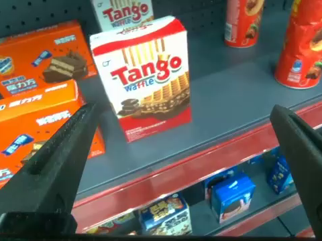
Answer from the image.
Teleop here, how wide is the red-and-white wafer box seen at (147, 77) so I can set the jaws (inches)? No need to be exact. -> Around 4 in
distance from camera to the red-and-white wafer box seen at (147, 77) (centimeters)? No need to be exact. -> Around 25 cm
